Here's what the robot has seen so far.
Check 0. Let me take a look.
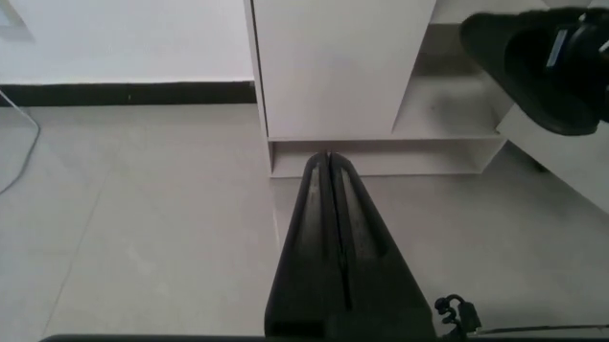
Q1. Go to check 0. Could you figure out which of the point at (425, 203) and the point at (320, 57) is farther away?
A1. point at (425, 203)

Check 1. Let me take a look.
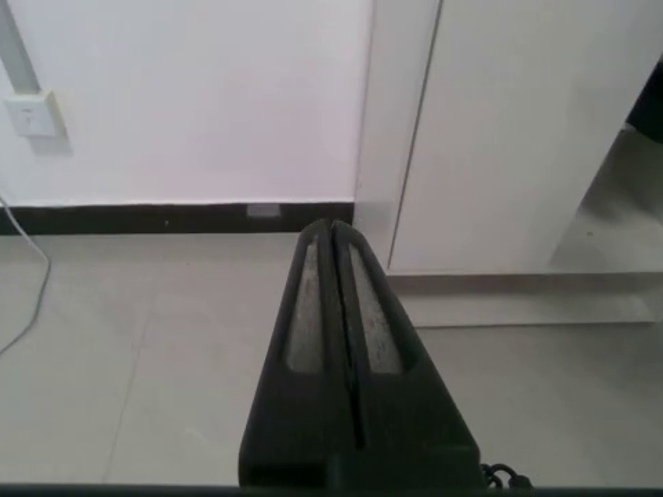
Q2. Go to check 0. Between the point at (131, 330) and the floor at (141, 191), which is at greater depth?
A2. floor at (141, 191)

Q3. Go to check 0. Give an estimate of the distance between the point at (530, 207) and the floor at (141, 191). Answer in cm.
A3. 74.9

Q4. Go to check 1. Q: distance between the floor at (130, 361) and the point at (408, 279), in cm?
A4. 41.2

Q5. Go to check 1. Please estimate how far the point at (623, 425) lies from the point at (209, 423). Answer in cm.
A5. 52.1

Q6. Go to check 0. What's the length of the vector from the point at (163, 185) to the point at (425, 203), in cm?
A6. 50.7

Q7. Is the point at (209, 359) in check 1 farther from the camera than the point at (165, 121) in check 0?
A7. No.

